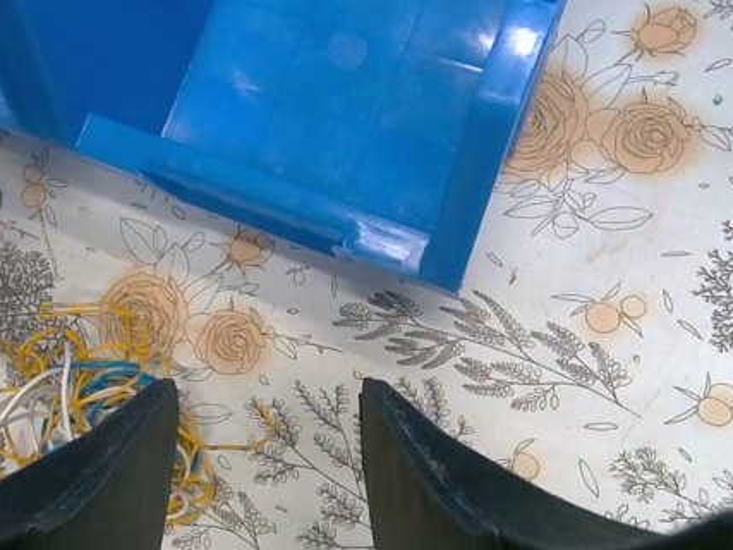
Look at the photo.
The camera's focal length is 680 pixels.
The separation between the fingertips and the blue bin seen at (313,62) measures 17 cm.
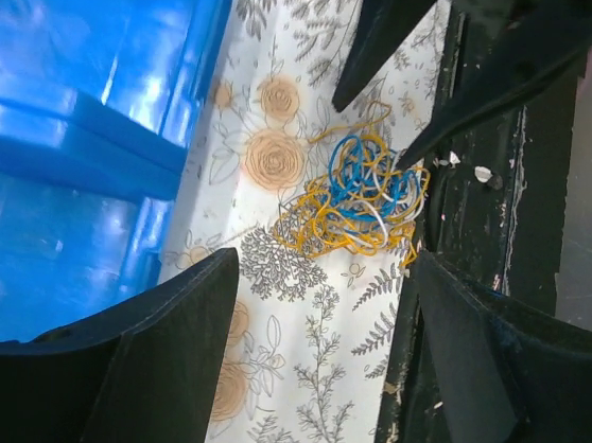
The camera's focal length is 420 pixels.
The separation between the fingertips and the blue bin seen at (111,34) measures 20 cm.
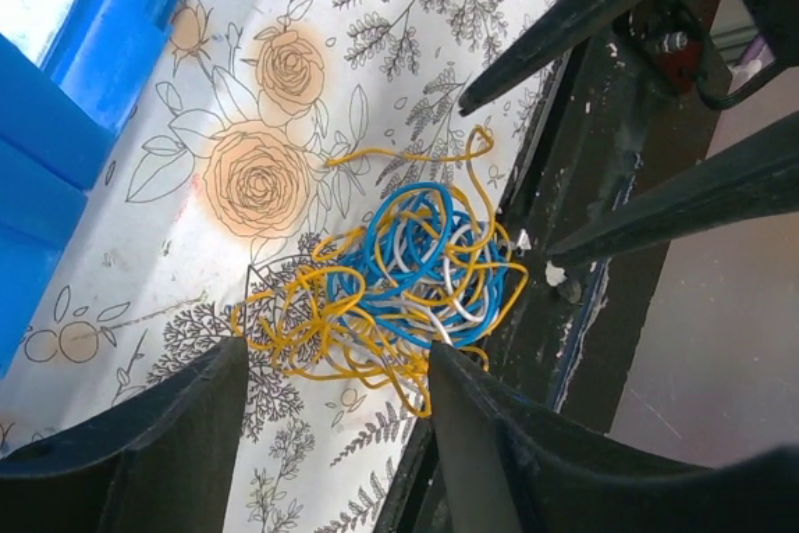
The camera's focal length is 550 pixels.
The separation between the fingertips and the blue bin seen at (17,116) measures 9 cm.
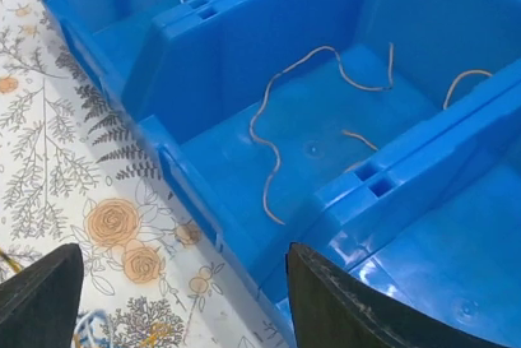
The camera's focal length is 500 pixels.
The separation between the fingertips and the blue bin seen at (474,231) measures 28 cm.
